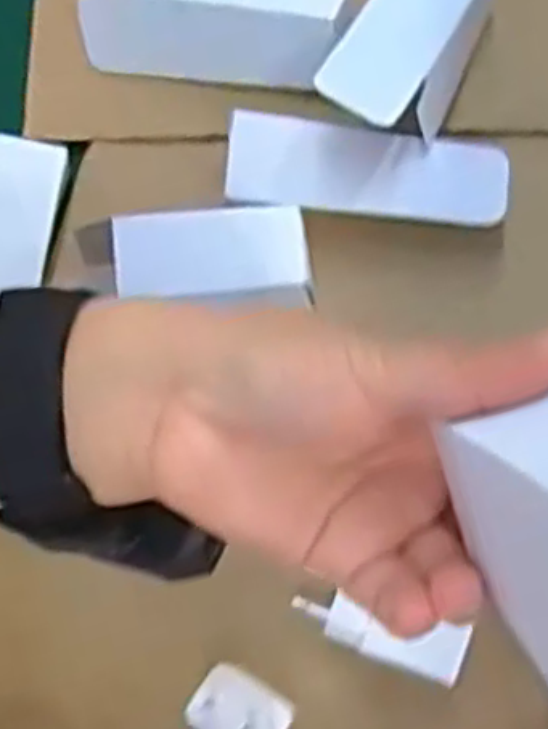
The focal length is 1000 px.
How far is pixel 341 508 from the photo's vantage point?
26.5cm

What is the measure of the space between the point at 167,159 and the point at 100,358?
0.931 ft

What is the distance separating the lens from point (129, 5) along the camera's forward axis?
513 millimetres

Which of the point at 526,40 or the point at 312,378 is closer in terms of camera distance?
the point at 312,378

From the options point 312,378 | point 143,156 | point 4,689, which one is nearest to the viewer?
point 312,378

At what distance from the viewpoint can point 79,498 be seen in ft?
0.942

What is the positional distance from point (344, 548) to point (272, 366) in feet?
0.177

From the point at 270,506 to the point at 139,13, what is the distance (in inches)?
13.09

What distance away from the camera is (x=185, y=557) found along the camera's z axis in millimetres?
307

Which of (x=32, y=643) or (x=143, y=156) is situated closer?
(x=32, y=643)

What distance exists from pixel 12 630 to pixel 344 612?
0.152 meters

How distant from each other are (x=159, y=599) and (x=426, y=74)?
0.274 meters

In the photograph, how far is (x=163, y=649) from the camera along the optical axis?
46.9 cm

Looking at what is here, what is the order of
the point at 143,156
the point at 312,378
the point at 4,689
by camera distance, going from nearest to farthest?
the point at 312,378 < the point at 4,689 < the point at 143,156

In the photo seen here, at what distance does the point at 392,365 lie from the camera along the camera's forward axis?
0.241 metres

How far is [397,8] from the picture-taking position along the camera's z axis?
47.8 cm

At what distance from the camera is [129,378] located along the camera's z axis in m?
0.266

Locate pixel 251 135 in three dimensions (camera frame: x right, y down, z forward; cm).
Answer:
(-0.9, -10.8, 49.1)

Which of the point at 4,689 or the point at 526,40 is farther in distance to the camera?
the point at 526,40

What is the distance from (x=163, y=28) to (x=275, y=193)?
0.105 meters

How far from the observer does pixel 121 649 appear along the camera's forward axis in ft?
1.531

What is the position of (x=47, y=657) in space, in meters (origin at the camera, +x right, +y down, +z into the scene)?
(-0.103, 0.135, 0.463)

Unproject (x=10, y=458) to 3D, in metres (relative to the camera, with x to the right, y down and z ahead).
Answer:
(-0.070, 0.026, 0.276)
